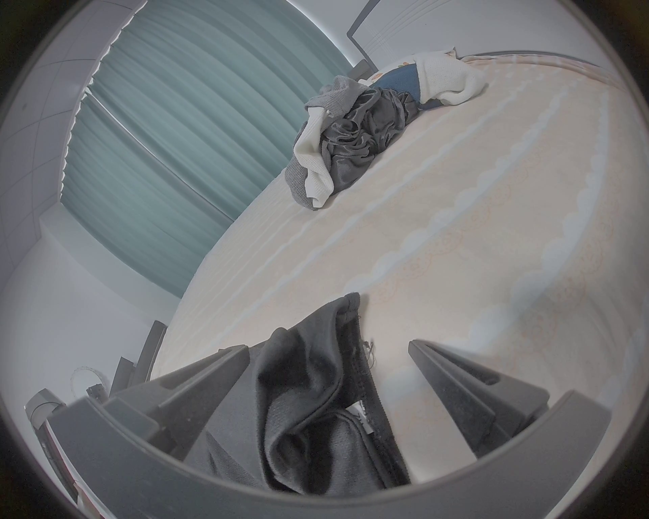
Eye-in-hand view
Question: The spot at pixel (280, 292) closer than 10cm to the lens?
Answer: no

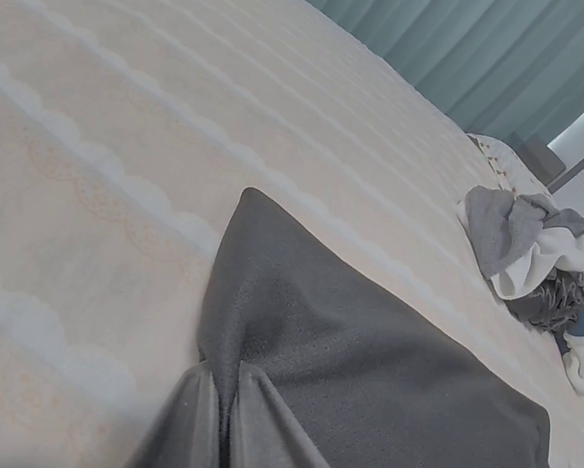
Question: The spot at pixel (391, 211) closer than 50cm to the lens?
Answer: yes

